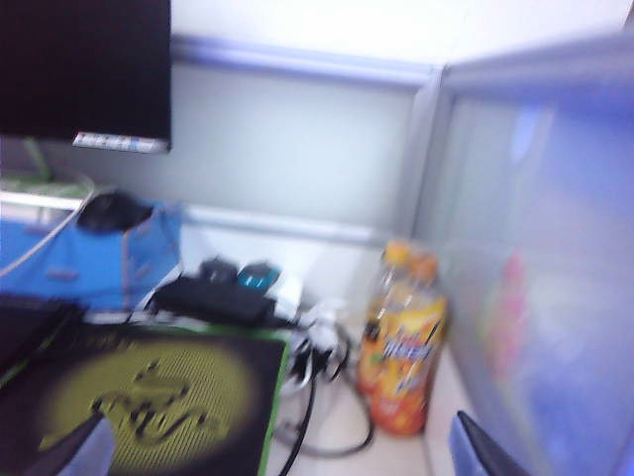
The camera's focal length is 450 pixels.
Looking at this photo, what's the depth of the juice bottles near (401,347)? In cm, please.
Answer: Looks like 49.9 cm.
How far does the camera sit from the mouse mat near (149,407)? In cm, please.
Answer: The mouse mat near (149,407) sits about 45.1 cm away.
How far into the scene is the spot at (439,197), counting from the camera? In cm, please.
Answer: 68.4 cm or so.
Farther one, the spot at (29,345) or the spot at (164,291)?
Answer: The spot at (164,291).
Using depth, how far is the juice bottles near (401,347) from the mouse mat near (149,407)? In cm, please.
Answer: 26.9 cm or so.
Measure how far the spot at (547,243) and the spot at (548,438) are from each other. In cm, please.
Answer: roughly 13.6 cm
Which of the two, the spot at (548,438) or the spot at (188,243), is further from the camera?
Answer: The spot at (188,243), by depth.
